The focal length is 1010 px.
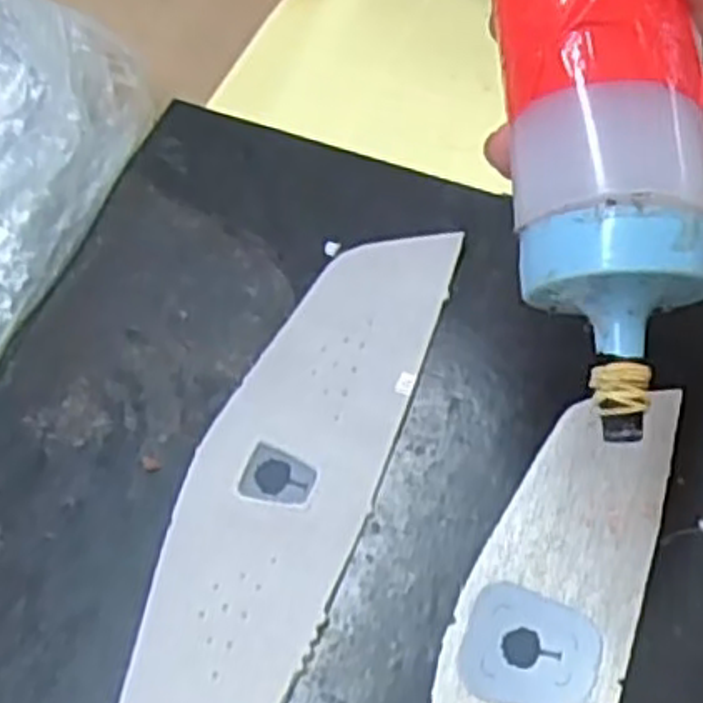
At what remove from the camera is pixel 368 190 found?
374 millimetres

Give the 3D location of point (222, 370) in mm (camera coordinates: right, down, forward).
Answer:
(-43, 6, 343)

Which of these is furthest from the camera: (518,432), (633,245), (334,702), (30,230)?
(30,230)

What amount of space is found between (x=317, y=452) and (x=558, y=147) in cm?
14.1

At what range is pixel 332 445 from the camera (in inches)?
12.79

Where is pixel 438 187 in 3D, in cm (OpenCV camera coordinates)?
(3.3, -6.1, 37.1)

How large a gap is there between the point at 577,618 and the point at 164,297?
0.18m

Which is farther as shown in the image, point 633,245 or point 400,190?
point 400,190

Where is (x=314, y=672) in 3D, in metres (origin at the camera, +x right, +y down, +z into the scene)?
(-0.011, 0.093, 0.294)

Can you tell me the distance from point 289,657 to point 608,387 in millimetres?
132

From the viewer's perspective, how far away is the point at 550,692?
0.28 meters

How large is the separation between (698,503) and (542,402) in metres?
0.06

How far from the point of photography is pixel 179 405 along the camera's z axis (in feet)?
1.11

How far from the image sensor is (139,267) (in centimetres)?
36.6

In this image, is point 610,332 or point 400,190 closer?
point 610,332

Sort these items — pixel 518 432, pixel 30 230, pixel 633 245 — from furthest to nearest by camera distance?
pixel 30 230 > pixel 518 432 > pixel 633 245

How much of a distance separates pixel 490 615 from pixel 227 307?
0.457 ft

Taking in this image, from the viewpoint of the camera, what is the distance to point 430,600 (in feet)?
0.99

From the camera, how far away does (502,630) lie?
11.55 inches

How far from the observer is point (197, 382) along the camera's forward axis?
0.34m

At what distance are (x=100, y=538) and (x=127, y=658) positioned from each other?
0.126ft

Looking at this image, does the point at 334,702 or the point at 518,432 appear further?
the point at 518,432

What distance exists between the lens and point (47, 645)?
0.998 ft
